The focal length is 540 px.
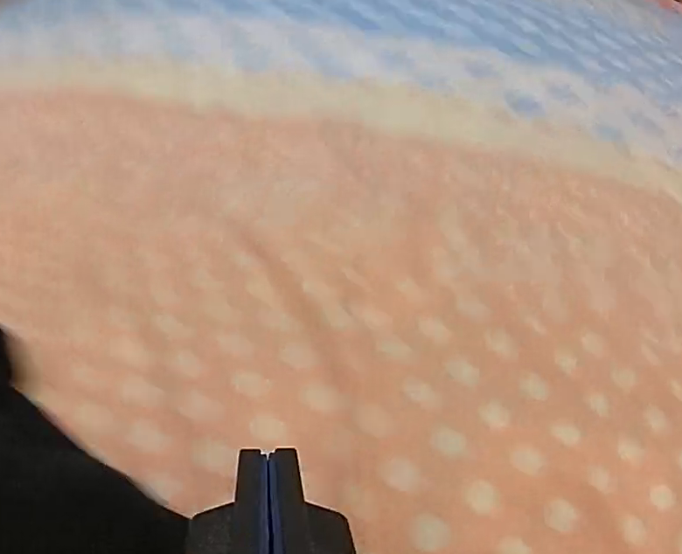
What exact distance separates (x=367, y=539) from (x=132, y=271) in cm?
16.1

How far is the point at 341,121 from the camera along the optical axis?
35.2 cm

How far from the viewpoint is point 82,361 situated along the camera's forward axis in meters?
0.188

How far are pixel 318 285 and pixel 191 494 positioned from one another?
0.317 feet

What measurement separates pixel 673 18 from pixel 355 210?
102.7cm

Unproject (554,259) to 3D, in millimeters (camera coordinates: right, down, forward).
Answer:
(100, -9, 238)

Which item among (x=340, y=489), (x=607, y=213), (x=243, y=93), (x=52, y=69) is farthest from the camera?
(x=52, y=69)

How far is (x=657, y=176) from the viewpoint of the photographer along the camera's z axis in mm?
331

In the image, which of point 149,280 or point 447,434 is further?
point 149,280

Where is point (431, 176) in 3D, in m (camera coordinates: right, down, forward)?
(0.051, -0.056, 0.295)

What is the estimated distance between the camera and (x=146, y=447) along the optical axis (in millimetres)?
158

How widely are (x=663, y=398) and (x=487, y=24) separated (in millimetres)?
529

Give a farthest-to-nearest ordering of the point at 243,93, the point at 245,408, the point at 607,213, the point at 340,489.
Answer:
1. the point at 243,93
2. the point at 607,213
3. the point at 245,408
4. the point at 340,489

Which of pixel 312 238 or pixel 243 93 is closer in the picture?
pixel 312 238

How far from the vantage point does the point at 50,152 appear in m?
0.330

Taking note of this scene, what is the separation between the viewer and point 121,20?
57.6cm

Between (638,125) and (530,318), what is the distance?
30.3cm

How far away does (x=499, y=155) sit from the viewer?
325 millimetres

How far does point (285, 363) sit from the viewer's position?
18.2 centimetres

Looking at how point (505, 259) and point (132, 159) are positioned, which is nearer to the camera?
point (505, 259)

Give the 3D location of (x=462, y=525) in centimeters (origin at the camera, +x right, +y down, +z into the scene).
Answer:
(3.6, 6.9, 13.9)

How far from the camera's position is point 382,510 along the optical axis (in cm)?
14.1

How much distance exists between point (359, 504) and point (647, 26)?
3.006ft
